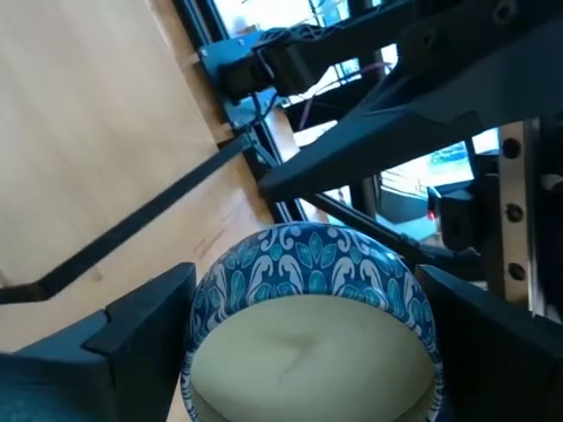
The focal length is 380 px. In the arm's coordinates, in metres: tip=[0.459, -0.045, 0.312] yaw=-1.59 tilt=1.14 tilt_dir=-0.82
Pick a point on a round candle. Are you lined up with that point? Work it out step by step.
Round candle: at (313, 334)
Spot straight below the gripper: (29, 307)
Offset right in the image ≈ -0.015 m (as if seen from straight overhead; perspective puts the point's pixel right of the landing spot)
Offset up in the image ≈ -0.015 m
Image right, in the arm's axes = (cos(yaw), sin(yaw)) = (cos(-1.59), sin(-1.59)) = (-0.019, -1.000)
Image up, in the arm's axes = (-sin(yaw), cos(yaw)) = (1.000, -0.019)
Move = offset right * image right + offset up * image up = -0.015 * (-0.019, -1.000) + (-0.015) * (1.000, -0.019) = (-0.015, 0.015) m
New position = tip + move = (0.459, -0.045) + (-0.015, 0.015) = (0.444, -0.030) m
Distance to move = sqrt((-0.015)^2 + 0.015^2) = 0.021 m
Lined up (within 0.02 m)? 0.021 >= 0.02, so no
